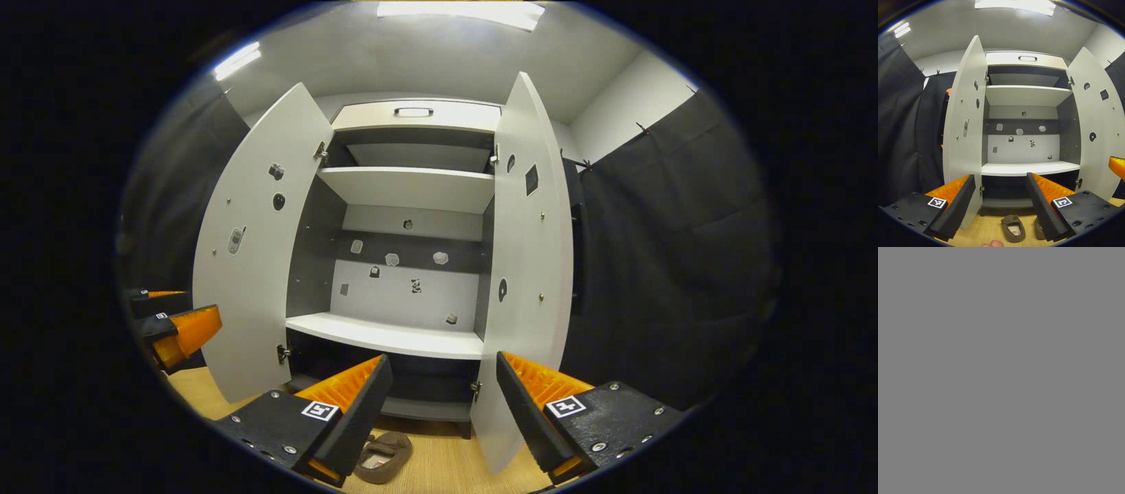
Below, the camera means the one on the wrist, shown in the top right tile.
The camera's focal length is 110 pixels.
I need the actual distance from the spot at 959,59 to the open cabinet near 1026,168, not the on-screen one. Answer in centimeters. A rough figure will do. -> 196 cm.
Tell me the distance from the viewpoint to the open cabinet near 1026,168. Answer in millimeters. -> 509 mm.
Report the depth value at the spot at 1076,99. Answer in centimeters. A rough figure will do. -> 46 cm.
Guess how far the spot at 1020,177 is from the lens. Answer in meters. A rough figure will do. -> 0.66 m.
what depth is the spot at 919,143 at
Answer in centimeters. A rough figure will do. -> 86 cm.
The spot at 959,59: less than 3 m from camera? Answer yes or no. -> Yes.
